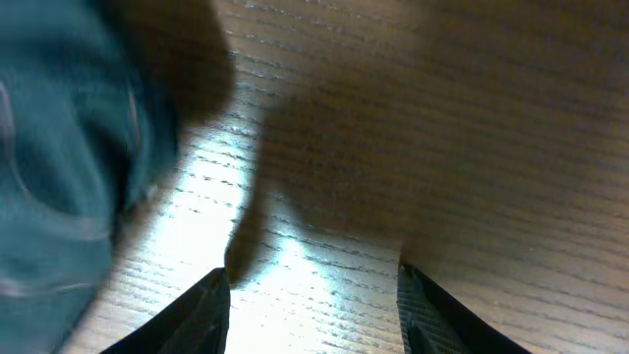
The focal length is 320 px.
Any idea how far the point at [84, 261] is from the point at [336, 292] (centimetres)? No need to be exact. Digits only. 8
Any idea how far the point at [524, 91] is from the point at [135, 206] (centimetres)? No need to be exact. Digits only. 11
Any idea how far the point at [127, 246] is from the point at [512, 243] (centimetres)? No need to be exact. Digits only. 11
The point at [524, 91] vs the point at [84, 261]: is the first one farther from the camera? (yes/no) No.
What distance separates the point at [512, 243] from the camera (centimetres)? No need to be exact. Digits only. 9
Give me the range from the camera to the point at [127, 246]. I need it in centimetres. No need to be exact. Digits only. 10
